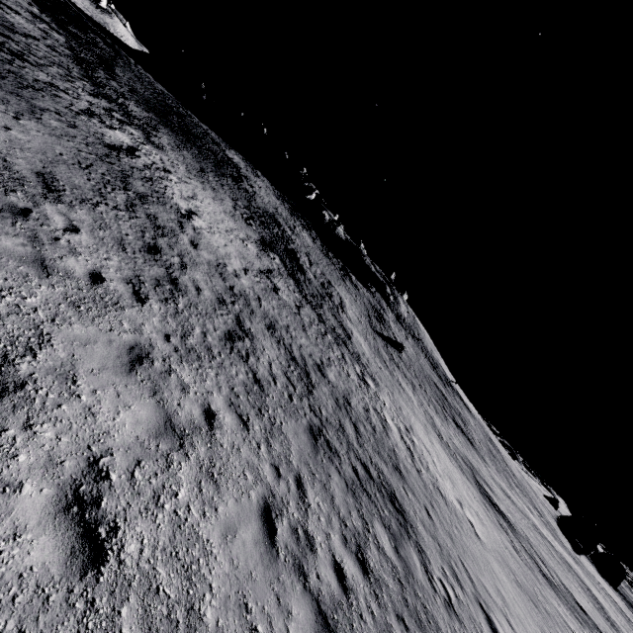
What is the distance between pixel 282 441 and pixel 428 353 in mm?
62046

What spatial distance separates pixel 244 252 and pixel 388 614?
61.1 feet

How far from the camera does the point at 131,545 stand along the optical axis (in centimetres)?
385

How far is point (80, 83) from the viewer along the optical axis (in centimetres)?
1939

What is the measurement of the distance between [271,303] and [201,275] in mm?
5335

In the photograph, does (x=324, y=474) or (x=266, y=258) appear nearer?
(x=324, y=474)

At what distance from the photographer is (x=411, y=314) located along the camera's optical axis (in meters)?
78.2

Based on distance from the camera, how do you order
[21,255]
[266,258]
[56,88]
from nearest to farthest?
[21,255], [56,88], [266,258]

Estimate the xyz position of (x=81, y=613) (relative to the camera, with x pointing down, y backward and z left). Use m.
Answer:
(2.90, -3.09, 2.29)

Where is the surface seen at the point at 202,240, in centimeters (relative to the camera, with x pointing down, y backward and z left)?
(-379, -1587, 573)

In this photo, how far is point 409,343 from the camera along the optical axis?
55.3 metres

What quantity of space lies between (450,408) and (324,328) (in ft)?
104

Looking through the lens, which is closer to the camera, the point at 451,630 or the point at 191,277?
the point at 451,630

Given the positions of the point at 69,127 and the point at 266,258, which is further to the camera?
the point at 266,258

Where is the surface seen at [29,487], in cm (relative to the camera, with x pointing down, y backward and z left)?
(188, -350, 317)

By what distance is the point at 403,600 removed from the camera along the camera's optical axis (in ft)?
23.9

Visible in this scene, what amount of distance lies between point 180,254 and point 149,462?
368 inches

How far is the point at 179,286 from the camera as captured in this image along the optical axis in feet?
33.9

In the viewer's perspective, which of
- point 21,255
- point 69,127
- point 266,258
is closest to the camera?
point 21,255

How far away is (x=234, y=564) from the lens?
4723mm

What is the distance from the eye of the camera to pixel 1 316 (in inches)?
186

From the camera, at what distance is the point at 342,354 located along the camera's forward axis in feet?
69.5

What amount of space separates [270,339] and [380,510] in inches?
287
